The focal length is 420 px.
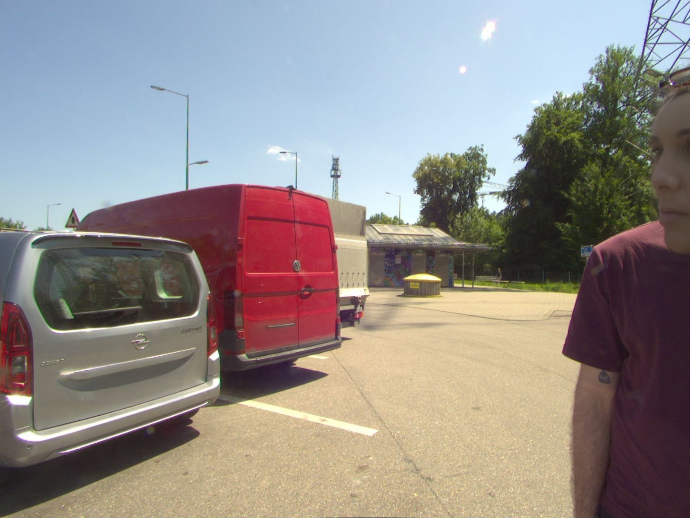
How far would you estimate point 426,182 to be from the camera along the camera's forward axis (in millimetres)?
61944

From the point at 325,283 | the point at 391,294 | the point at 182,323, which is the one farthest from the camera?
the point at 391,294

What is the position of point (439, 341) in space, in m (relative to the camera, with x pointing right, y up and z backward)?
(2.04, -1.71, -9.01)

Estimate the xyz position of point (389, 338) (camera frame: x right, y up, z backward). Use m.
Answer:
(0.99, -1.70, -9.30)

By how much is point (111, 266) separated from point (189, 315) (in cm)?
78

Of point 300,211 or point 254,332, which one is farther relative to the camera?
point 300,211

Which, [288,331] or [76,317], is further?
[288,331]

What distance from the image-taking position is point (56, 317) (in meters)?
2.99

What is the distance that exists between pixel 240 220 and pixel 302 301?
1.31m

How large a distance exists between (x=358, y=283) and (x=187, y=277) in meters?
5.56

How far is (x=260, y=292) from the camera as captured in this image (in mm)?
5115

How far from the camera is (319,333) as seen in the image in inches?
232

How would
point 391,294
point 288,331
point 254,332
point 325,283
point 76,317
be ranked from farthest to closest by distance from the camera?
point 391,294, point 325,283, point 288,331, point 254,332, point 76,317

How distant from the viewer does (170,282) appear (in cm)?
373

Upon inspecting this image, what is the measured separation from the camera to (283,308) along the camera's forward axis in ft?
17.6

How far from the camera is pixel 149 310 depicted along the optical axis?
11.4 ft

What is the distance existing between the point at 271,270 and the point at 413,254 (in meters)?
25.0

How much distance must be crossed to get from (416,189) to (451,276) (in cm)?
4028

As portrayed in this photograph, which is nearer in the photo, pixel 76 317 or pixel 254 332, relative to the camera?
pixel 76 317

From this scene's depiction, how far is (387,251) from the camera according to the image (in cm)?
2934

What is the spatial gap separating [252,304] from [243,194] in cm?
125

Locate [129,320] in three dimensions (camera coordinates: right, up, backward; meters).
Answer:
(-1.66, -0.45, -3.34)

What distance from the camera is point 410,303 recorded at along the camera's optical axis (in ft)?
60.5
